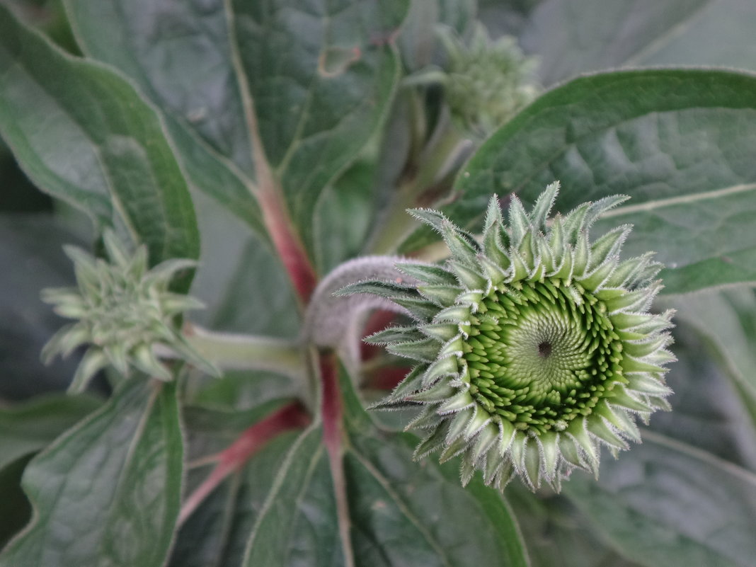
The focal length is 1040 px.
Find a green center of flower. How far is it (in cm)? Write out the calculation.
Position in the image: (541, 353)
Endpoints: (466, 360), (621, 345)
Size in the image = sqrt((621 - 466)^2 + (360 - 345)^2) = 156 px
True size ≈ 2.1 cm
Distance = focal length * true size / size in the image = 1040 * 2.1 / 156 = 14.0 cm
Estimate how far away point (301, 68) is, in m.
0.18
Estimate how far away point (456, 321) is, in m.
0.14
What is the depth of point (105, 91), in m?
0.16
